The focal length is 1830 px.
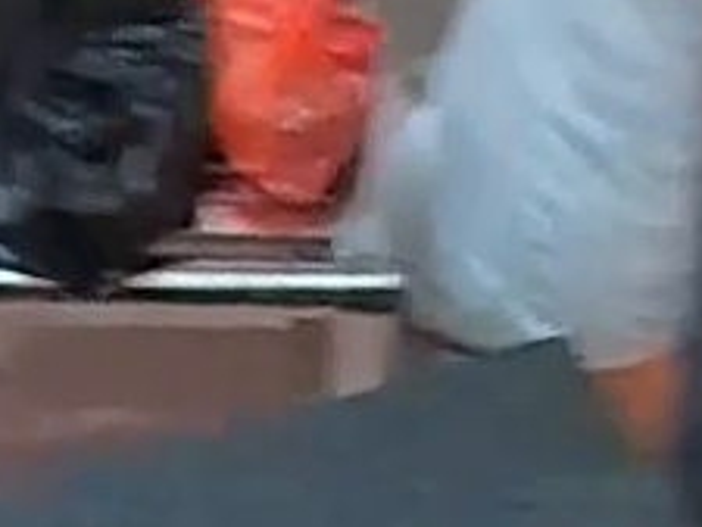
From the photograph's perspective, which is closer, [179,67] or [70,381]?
[179,67]

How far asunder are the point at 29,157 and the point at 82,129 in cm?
3.0

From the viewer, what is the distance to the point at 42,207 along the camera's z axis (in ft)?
2.974

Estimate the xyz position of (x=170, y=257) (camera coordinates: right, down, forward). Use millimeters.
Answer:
(-91, -3, 922)

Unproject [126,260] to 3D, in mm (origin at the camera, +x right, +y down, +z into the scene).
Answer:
(-113, -2, 919)

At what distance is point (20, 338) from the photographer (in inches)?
42.62

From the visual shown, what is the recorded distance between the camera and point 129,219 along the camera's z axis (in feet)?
3.003

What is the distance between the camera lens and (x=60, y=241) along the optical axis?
35.96 inches

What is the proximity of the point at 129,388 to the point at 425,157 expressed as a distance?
324 mm

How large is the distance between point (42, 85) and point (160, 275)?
11.5 cm

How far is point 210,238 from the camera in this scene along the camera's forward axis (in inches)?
37.06

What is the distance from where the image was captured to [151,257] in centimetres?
92.3

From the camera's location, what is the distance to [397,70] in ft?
4.211

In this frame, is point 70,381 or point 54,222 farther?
point 70,381

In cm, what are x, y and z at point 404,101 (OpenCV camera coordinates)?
(3.8, -11.6, 130.9)

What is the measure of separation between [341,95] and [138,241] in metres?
0.132

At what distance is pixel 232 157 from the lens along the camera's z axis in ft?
3.156

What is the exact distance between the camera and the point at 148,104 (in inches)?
36.45

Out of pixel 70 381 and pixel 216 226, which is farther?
pixel 70 381

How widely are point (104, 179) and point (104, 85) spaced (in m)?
0.056

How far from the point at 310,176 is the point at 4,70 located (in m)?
0.168
